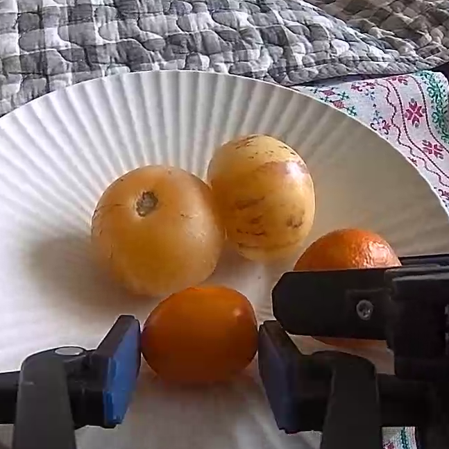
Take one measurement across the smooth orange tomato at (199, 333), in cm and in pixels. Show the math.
Real size ≈ 3.0 cm
Edges: (199, 286), (199, 386)
Size in pixels = 386 - 286 = 100 px
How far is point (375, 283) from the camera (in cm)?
11.0
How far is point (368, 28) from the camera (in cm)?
37.0
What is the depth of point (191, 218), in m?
0.189
